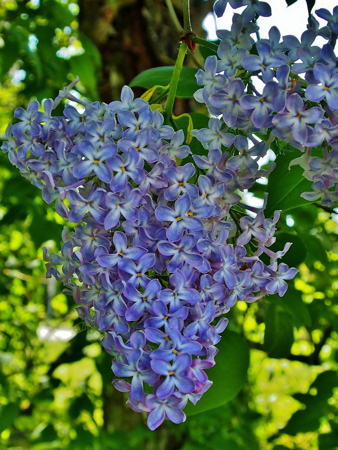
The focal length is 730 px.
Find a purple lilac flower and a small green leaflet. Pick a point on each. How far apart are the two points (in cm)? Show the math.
Purple lilac flower: at (298, 117), depth ~ 28.1 cm
Small green leaflet: at (224, 374), depth ~ 33.6 cm
Difference across the image ~ 11.2 cm
Depth difference = 33.6 - 28.1 = 5.5 cm
Total distance = sqrt(difference across the image**2 + depth difference**2) = sqrt(11.2**2 + 5.5**2) = 12.5 cm
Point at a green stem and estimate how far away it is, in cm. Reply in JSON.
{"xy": [175, 82], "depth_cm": 32.0}
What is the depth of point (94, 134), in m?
0.290
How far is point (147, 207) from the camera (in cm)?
29.0
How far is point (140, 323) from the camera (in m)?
0.285
